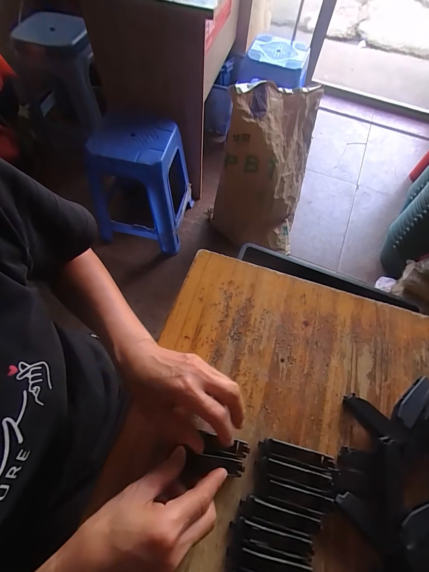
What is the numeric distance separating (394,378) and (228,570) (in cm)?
26.8

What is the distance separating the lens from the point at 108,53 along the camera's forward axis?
1.076 metres

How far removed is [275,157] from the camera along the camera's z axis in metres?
1.000

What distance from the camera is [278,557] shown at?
0.259 metres

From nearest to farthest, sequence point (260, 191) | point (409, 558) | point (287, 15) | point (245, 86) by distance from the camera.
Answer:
point (409, 558) → point (245, 86) → point (260, 191) → point (287, 15)

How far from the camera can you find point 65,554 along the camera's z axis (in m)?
0.212

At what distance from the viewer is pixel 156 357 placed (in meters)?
0.288

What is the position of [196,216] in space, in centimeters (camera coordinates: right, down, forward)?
(-8.7, -33.8, 139.7)

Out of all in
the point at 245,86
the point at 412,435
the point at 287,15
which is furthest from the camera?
the point at 287,15

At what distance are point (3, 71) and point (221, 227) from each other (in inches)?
40.41

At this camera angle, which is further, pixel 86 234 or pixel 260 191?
pixel 260 191

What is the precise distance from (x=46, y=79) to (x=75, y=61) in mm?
161

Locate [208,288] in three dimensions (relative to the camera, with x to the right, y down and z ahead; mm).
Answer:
(-8, 4, 397)

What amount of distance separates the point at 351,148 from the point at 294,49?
68.3 cm

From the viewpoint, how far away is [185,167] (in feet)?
3.897

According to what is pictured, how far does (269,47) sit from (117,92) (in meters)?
0.676

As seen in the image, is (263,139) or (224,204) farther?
(224,204)

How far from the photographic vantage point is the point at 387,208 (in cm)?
158.8

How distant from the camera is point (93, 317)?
1.108 ft

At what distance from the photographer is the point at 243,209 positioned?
1222 mm

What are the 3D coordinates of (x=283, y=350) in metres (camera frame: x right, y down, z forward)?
(0.087, 0.081, 0.363)

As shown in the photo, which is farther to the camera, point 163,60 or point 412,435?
point 163,60

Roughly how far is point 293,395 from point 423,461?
0.141 meters
